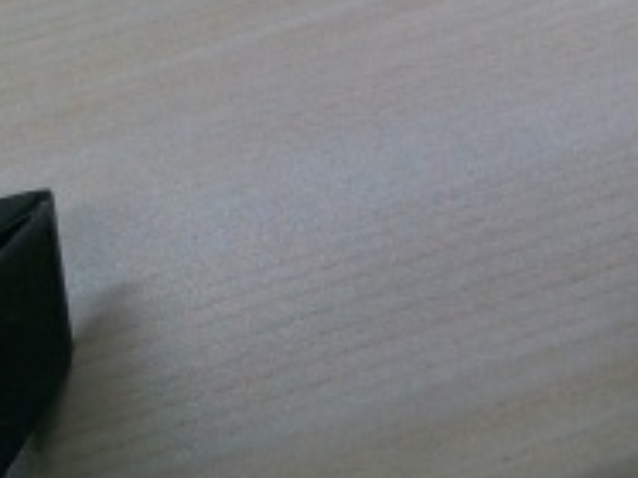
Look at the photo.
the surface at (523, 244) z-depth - 4.1 inches
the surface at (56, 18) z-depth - 4.9 inches
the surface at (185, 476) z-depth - 3.8 inches
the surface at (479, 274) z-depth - 4.1 inches
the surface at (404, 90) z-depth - 4.5 inches
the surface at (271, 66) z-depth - 4.7 inches
